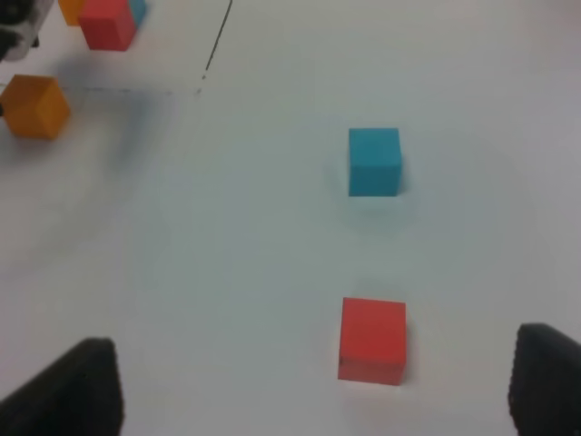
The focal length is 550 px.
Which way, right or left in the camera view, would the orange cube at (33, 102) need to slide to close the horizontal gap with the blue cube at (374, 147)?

right

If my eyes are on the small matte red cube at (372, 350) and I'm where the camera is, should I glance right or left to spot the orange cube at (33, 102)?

left

